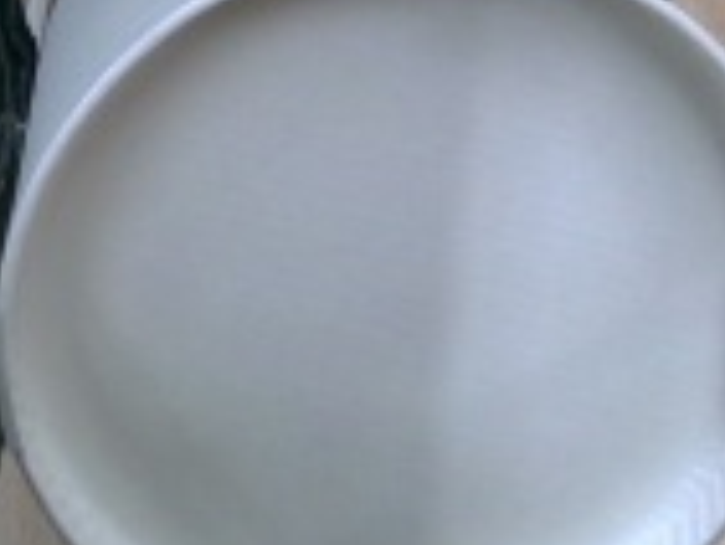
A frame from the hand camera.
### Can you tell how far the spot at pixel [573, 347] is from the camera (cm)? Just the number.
7.7

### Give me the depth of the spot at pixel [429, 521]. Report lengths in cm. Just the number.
8.0

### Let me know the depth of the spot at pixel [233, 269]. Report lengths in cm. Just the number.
7.2

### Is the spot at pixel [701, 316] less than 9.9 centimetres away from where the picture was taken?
yep

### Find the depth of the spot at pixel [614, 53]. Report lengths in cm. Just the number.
7.0

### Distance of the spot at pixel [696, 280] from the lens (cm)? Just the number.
7.7

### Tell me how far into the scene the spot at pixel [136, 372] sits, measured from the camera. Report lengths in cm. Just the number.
7.4

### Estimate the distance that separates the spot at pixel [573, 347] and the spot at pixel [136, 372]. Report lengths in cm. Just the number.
2.9

